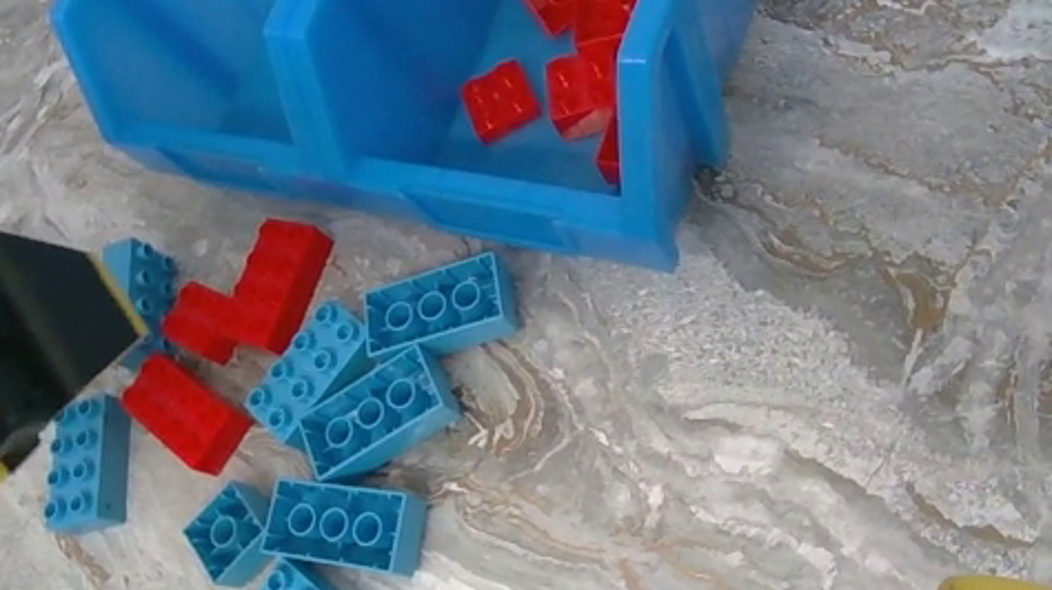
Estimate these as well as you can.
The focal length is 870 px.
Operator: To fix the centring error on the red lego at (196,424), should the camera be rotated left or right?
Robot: Left
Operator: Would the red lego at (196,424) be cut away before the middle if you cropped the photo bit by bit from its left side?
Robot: Yes
